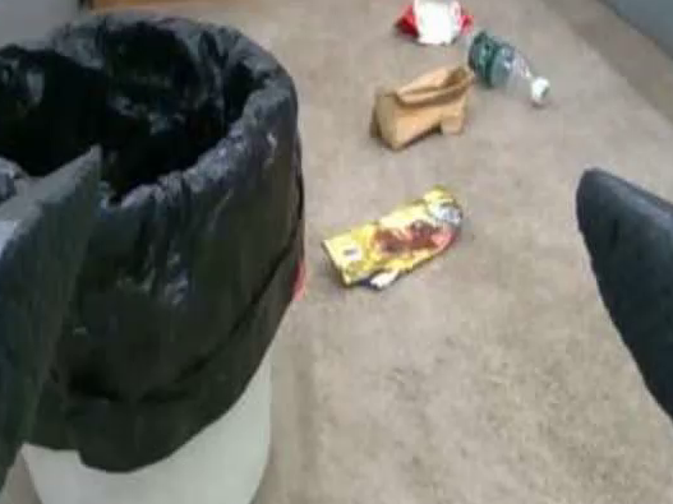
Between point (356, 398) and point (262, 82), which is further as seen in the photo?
point (356, 398)

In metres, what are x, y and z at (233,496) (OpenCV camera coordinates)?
(-0.083, 0.145, 0.502)

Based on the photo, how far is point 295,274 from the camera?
472 millimetres

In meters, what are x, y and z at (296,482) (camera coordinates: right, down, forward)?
(-0.035, 0.151, 0.556)

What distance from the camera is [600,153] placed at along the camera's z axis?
94.3 centimetres

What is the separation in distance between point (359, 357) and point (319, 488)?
0.134m

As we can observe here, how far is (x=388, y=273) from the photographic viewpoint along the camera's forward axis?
749 mm

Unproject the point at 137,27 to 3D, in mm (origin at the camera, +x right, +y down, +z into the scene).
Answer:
(-171, -145, 514)

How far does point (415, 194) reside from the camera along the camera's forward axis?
0.875m

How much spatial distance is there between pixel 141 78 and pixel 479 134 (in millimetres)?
610

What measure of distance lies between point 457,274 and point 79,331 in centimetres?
49.9

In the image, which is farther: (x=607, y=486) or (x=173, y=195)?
(x=607, y=486)

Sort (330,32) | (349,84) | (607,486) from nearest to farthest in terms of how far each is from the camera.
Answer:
(607,486)
(349,84)
(330,32)

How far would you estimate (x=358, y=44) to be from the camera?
1.287 m

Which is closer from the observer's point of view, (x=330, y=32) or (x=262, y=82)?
(x=262, y=82)

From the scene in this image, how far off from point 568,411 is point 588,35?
0.856 metres

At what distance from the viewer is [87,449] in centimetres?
39.6

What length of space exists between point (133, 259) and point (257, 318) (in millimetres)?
108

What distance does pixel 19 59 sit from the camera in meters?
0.483

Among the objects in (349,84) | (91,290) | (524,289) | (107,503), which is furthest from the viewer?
(349,84)

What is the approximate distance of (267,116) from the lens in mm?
398

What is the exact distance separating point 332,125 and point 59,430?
27.71 inches

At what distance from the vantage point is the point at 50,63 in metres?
0.497
